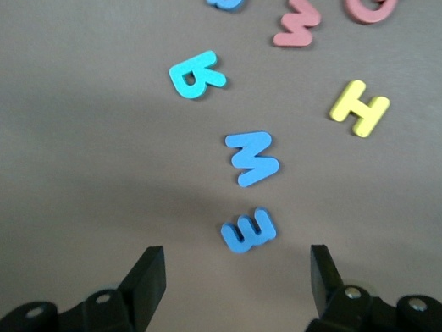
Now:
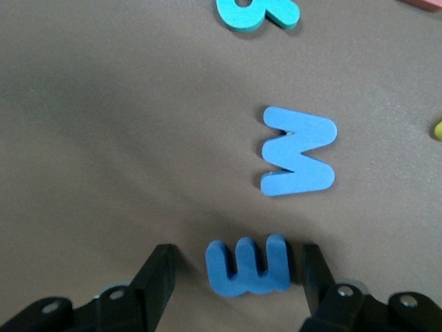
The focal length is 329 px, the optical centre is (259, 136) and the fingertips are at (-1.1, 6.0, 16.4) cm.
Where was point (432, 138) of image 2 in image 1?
[329, 120]
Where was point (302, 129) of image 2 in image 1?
[250, 142]
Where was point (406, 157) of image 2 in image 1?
[319, 136]
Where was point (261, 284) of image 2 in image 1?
[259, 238]
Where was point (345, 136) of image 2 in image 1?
[278, 137]
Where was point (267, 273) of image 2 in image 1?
[261, 231]
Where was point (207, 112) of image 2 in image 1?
[192, 150]
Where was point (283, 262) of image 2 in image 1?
[268, 222]
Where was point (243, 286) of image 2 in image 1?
[249, 243]
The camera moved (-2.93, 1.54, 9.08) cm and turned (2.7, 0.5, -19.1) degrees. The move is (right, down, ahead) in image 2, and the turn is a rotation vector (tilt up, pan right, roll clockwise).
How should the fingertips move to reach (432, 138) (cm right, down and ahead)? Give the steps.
Same point in image 1: (329, 120)
Lens distortion: small
Without the rotation = (329, 120) rotated by (-2.7, -0.5, 19.1) degrees = (325, 159)
Parallax in x = 325 - 432 = -107 px
Pixels from centre = 325 - 259 = 66 px
Depth = (focal length · move right - pixels from centre · move ahead) / parallax = (329 · (-2.93) - 66 · 9.08) / (-107) = (-963.97 - 599.28) / (-107) = -1563.25 / (-107) = 14.6 cm
Right of the camera = (x - centre x) · depth / focal length = (432 - 259) · 14.6 / 329 = 7.7 cm
Down from the camera = (y - centre y) · depth / focal length = (138 - 136) · 14.6 / 329 = 0.1 cm
From the fingertips = (right, down, depth) - fingertips = (7.7, 0.1, 14.6) - (-1.1, 6.0, 16.4) = (8.8, -5.9, -1.8) cm
Is that point where the fingertips would close? no
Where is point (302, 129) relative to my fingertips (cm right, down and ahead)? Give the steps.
Same point in image 1: (250, 142)
Lens distortion: small
Without the rotation = (250, 142) rotated by (-2.7, -0.5, 19.1) degrees = (243, 153)
Parallax in x = 243 - 302 = -59 px
Pixels from centre = 243 - 259 = -16 px
Depth = (focal length · move right - pixels from centre · move ahead) / parallax = (329 · (-2.93) - (-16) · 9.08) / (-59) = (-963.97 - (-145.28)) / (-59) = -818.69 / (-59) = 13.9 cm
Right of the camera = (x - centre x) · depth / focal length = (302 - 259) · 13.9 / 329 = 1.8 cm
Down from the camera = (y - centre y) · depth / focal length = (129 - 136) · 13.9 / 329 = -0.3 cm
From the fingertips = (right, down, depth) - fingertips = (1.8, -0.3, 13.9) - (-1.1, 6.0, 16.4) = (2.9, -6.3, -2.5) cm
Is that point where the fingertips would close? no
